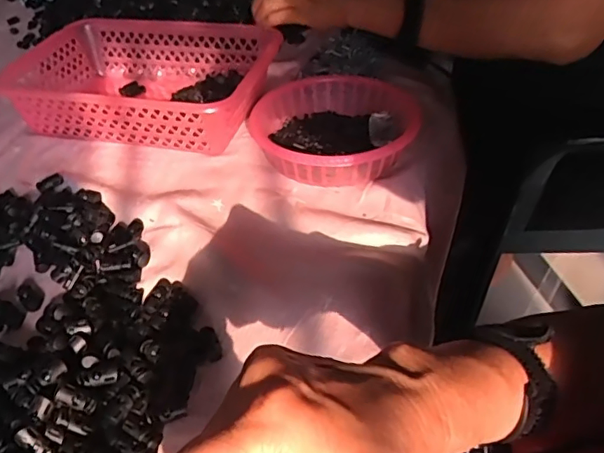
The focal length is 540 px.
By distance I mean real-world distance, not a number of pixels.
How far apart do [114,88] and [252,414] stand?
24.34 inches

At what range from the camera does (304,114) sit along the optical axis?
0.632 meters

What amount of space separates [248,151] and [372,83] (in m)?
0.154

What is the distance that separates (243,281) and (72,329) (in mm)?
137

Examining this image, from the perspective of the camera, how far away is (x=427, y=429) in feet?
0.758

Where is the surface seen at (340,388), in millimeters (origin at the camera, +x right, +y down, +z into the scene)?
(16, 67, 223)

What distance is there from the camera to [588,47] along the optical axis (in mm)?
606

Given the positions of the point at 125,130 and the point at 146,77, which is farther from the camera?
the point at 146,77

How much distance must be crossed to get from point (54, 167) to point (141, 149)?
97 millimetres

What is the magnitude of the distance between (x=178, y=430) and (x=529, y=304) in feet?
3.142

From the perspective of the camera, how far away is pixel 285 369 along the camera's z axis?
213 millimetres

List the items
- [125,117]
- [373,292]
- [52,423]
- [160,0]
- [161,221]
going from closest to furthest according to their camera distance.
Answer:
[52,423]
[373,292]
[161,221]
[125,117]
[160,0]

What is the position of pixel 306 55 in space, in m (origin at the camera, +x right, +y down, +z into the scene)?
(0.005, -0.248, 0.801)

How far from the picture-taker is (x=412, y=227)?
1.650ft

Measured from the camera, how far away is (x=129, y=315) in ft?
1.368

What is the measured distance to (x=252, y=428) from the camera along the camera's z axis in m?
0.193

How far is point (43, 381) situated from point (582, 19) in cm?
59.7

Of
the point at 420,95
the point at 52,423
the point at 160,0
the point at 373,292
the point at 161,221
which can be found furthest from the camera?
the point at 160,0

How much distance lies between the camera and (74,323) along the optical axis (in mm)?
393

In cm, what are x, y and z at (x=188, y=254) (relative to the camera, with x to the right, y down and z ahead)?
(-10.1, 2.5, 47.4)

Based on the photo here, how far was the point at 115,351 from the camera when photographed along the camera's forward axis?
0.373 meters

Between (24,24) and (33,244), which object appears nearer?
(33,244)

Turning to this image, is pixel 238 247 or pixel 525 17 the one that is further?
pixel 525 17
